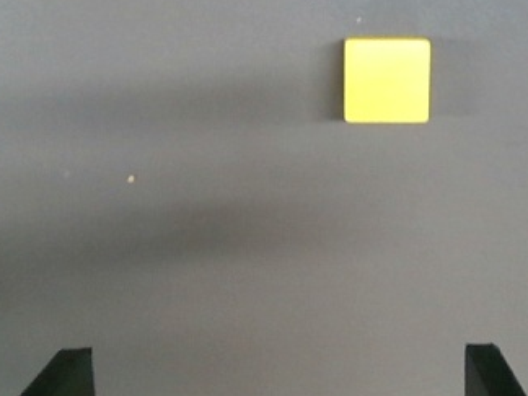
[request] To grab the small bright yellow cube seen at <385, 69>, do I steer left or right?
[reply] Right.
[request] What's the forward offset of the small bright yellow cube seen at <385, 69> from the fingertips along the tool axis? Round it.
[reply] Approximately 0.21 m.
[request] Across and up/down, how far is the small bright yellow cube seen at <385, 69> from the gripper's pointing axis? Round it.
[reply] 0.05 m to the right; 0.07 m up.
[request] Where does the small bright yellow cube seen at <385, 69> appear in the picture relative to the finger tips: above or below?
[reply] Above.
